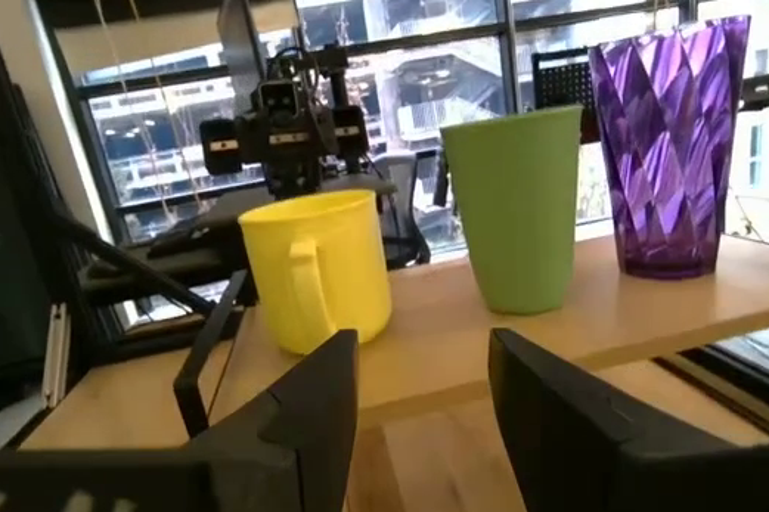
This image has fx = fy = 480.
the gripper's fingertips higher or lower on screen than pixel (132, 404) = Higher.
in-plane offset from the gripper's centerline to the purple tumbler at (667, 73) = Right 16.2 centimetres, then up 6.6 centimetres.
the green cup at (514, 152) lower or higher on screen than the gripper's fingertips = Higher.
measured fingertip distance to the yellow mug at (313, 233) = 16.6 centimetres.
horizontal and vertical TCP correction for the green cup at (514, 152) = Right 6.2 centimetres, then up 2.2 centimetres.
